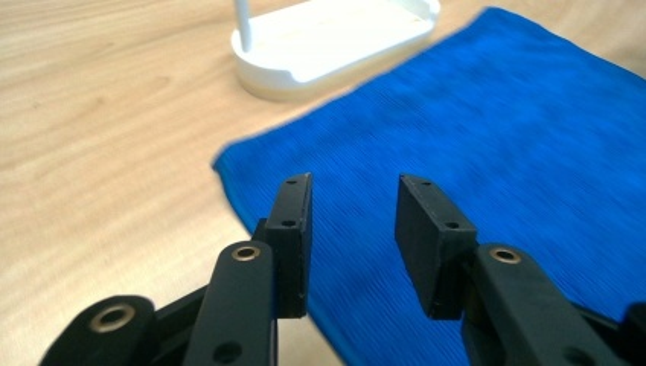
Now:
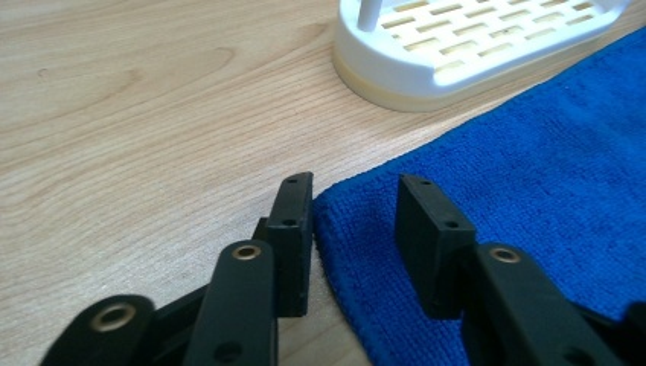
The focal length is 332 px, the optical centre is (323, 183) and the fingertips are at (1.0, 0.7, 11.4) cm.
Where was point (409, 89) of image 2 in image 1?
[280, 85]
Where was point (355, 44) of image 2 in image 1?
[240, 62]
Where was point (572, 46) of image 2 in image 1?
[401, 46]
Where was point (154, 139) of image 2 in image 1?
[115, 136]
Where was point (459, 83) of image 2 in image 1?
[317, 78]
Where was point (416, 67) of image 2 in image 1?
[279, 71]
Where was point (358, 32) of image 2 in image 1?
[242, 54]
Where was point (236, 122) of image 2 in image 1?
[170, 119]
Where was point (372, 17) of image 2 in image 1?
[248, 42]
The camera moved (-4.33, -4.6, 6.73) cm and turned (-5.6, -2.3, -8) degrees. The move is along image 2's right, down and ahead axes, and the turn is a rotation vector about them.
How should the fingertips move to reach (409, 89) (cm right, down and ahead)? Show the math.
Same point in image 1: (280, 85)
Lens distortion: small
Without the rotation = (280, 85) rotated by (5.6, 2.3, 8) degrees = (309, 45)
Parallax in x = 309 − 409 = -100 px
Pixels from centre = 309 − 323 = -14 px
Depth = (focal length × move right − pixels from centre × move ahead) / parallax = (332 × (-4.33) − (-14) × 6.73) / (-100) = (-1437.56 − (-94.22)) / (-100) = -1343.34 / (-100) = 13.4 cm
Right of the camera = (x − centre x) × depth / focal length = (409 − 323) × 13.4 / 332 = 3.5 cm
Down from the camera = (y − centre y) × depth / focal length = (89 − 183) × 13.4 / 332 = -3.8 cm
Offset = (right, down, depth) − fingertips = (3.5, -3.8, 13.4) − (1.0, 0.7, 11.4) = (2.5, -4.5, 2.0) cm
Between the fingers? no
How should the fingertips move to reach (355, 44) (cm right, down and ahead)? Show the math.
Same point in image 1: (240, 62)
Lens distortion: small
Without the rotation = (240, 62) rotated by (5.6, 2.3, 8) degrees = (271, 15)
Parallax in x = 271 − 355 = -84 px
Pixels from centre = 271 − 323 = -52 px
Depth = (focal length × move right − pixels from centre × move ahead) / parallax = (332 × (-4.33) − (-52) × 6.73) / (-84) = (-1437.56 − (-349.96)) / (-84) = -1087.6 / (-84) = 12.9 cm
Right of the camera = (x − centre x) × depth / focal length = (355 − 323) × 12.9 / 332 = 1.2 cm
Down from the camera = (y − centre y) × depth / focal length = (44 − 183) × 12.9 / 332 = -5.4 cm
Offset = (right, down, depth) − fingertips = (1.2, -5.4, 12.9) − (1.0, 0.7, 11.4) = (0.2, -6.1, 1.5) cm
Between the fingers? no
